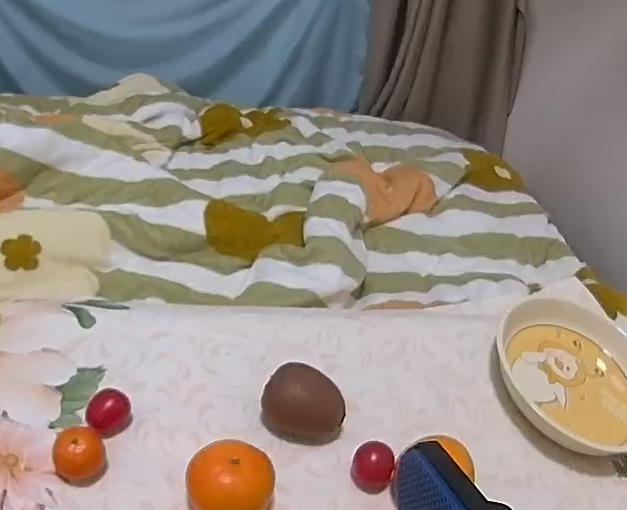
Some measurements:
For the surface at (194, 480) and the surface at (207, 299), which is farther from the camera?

the surface at (207, 299)

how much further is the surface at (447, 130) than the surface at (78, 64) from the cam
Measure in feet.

around 0.8 ft

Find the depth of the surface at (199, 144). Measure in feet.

around 4.0 ft

